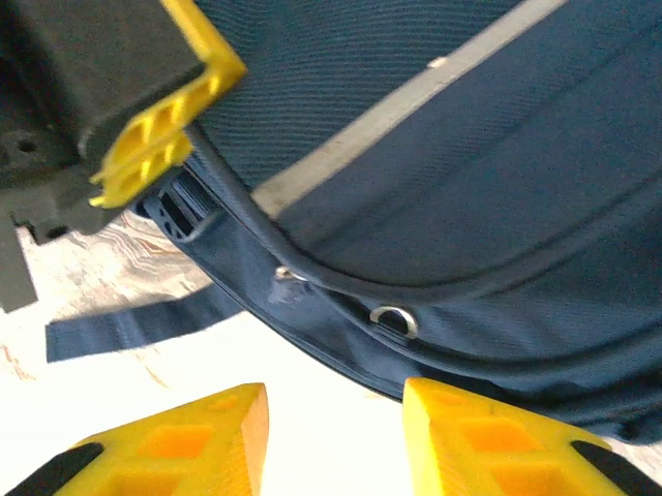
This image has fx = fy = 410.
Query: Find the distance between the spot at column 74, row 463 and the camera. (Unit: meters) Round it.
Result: approx. 0.06 m
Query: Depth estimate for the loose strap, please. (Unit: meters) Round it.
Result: approx. 0.25 m
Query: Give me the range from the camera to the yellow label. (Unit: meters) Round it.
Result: I can't answer that: there isn't a yellow label in the photo.
